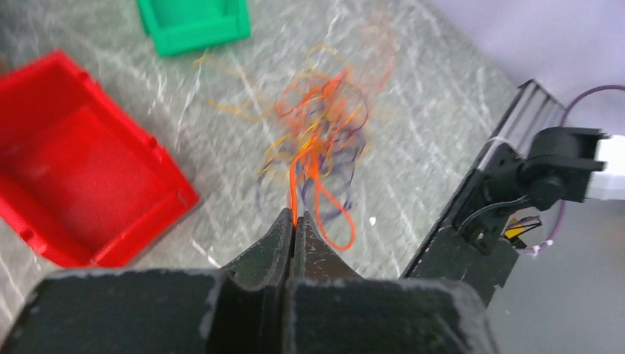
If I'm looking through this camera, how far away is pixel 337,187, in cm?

41.8 cm

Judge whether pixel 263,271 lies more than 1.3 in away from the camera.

yes

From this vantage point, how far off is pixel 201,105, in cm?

39.5 cm

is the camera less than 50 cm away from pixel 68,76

yes

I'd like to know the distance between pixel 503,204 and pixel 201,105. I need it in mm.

429 mm

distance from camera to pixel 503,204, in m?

0.445 m

